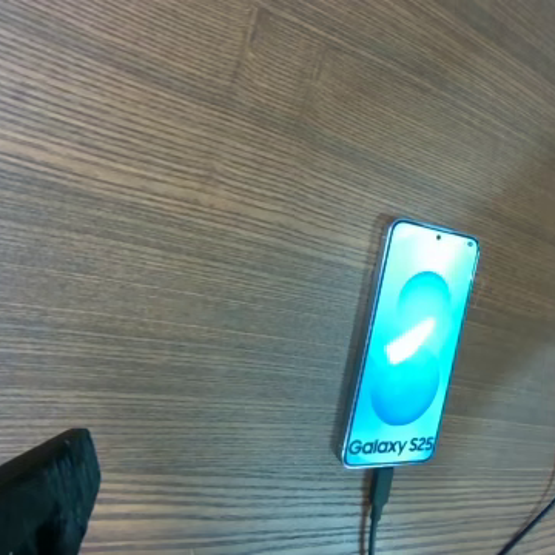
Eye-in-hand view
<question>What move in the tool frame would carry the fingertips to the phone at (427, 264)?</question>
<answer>4.9 cm to the right, 4.8 cm down, 19.4 cm forward</answer>
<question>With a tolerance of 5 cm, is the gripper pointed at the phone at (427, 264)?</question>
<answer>No</answer>
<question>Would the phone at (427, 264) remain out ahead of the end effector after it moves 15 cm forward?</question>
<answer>Yes</answer>
